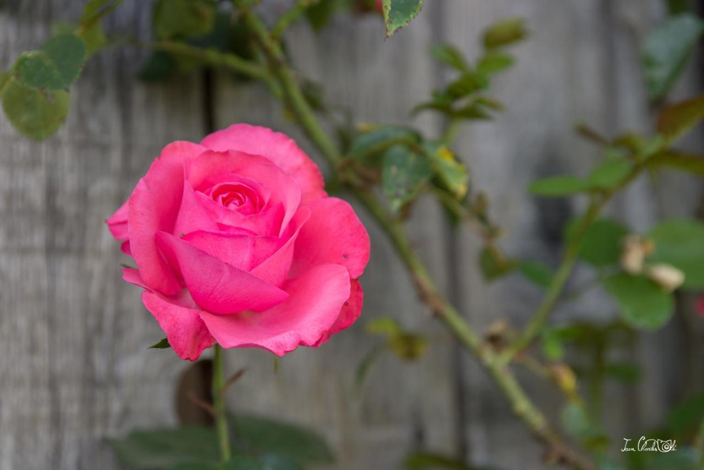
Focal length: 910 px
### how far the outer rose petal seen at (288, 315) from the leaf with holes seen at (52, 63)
Approx. 0.14 m.

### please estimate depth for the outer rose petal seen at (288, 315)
Approx. 0.32 m.

